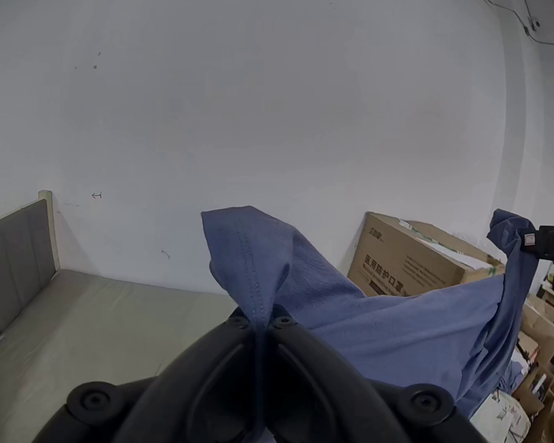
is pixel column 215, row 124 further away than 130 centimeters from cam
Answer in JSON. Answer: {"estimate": false}
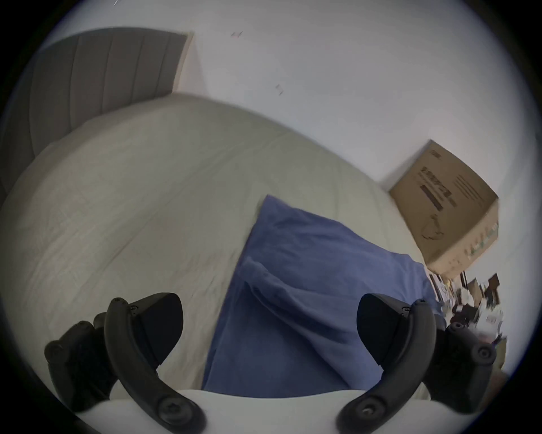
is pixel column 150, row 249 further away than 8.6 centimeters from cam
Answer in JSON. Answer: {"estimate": true}
